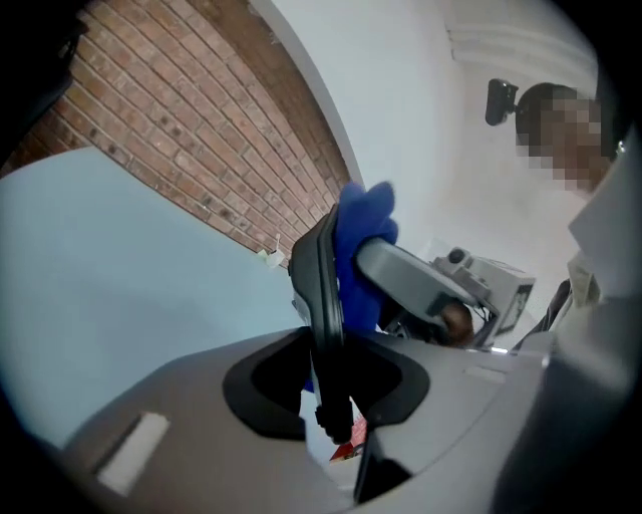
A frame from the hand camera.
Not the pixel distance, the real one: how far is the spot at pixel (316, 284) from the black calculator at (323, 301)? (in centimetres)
1.2 centimetres

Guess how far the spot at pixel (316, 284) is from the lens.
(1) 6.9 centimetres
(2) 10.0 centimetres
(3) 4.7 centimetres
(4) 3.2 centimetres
2

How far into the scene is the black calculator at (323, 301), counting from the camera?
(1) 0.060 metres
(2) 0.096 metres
2

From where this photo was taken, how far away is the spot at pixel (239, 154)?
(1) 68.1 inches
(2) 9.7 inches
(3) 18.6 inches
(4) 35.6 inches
3

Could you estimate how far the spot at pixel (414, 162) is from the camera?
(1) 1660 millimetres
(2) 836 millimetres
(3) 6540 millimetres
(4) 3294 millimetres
2

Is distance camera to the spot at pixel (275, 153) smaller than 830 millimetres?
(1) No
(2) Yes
2

